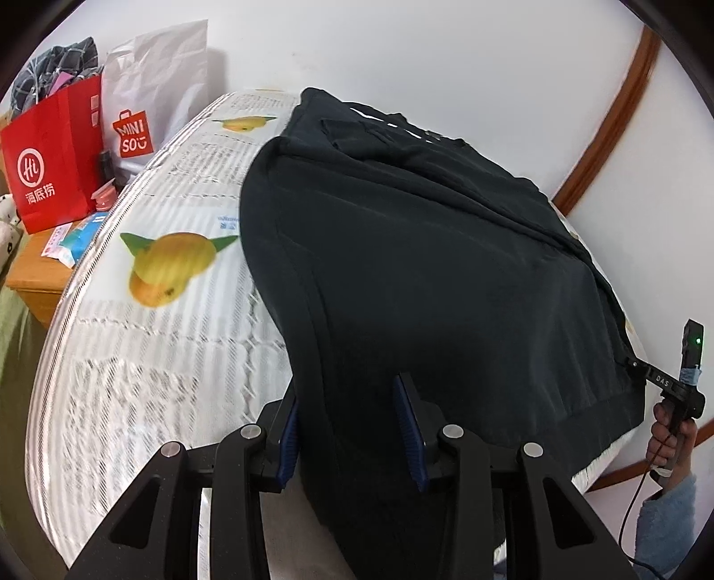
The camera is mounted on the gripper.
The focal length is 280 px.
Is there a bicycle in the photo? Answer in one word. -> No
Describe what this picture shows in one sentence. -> A black garment is spread out on a white quilted surface with yellow fruit prints, with shopping bags in the far left corner, a gripper in the foreground and a hand holding another gripper at the right.
From the camera, how far is the mattress near column 170, row 348 (cm)? A rough figure will do. -> 11
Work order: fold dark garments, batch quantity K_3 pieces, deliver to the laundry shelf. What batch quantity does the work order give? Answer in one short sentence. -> The batch quantity is K_3 pieces.
Find which of the spot at pixel column 428, row 310 and the spot at pixel column 448, row 455 lies farther from the camera. -> spot at pixel column 428, row 310
Next, the distance between the spot at pixel column 428, row 310 and the mattress near column 170, row 348. Measure in cm. A rough figure will do. -> 15
What's the depth to the spot at pixel column 318, row 312 (cm)? A rough figure will do. -> 13
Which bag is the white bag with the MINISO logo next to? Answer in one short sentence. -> It is next to a red bag with white lettering.
